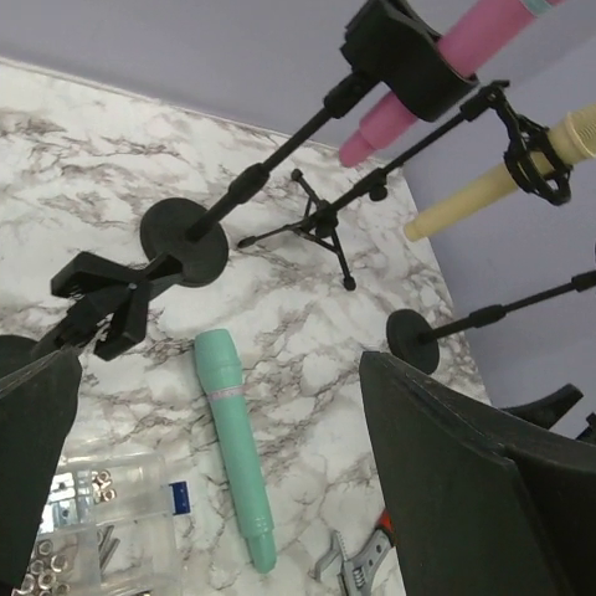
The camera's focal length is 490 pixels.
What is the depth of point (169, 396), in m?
0.48
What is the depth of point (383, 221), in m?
0.84
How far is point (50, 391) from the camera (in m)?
0.13
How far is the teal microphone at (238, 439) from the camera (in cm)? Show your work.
Physical span: about 23.1 cm
Opposite edges: (209, 332), (273, 567)
Span in the image = sqrt((273 - 209)^2 + (567 - 332)^2) = 244 px
Depth = focal length * physical span / span in the image = 490 * 23.1 / 244 = 46.4 cm
